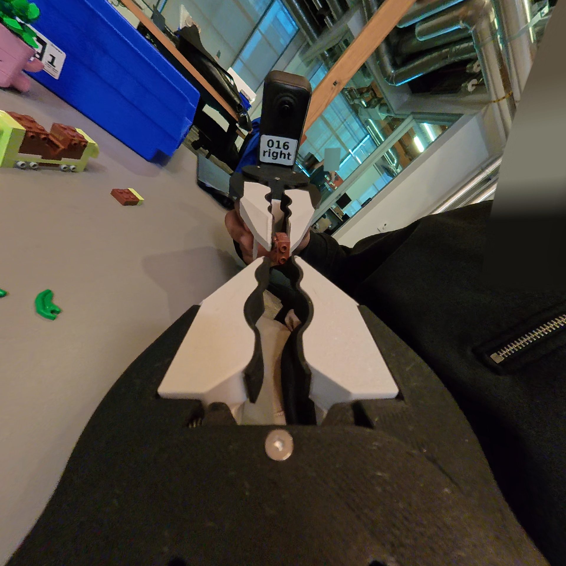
The camera sees the blue bin at pixel [116, 82] at a depth of 27.7 centimetres.
Out of the small reddish-brown brick at pixel [281, 248] and the spot at pixel [436, 6], closest to the camera is the small reddish-brown brick at pixel [281, 248].
Comparing how far the spot at pixel [63, 108] and the spot at pixel [303, 393] are from the camera, the nearer is the spot at pixel [303, 393].
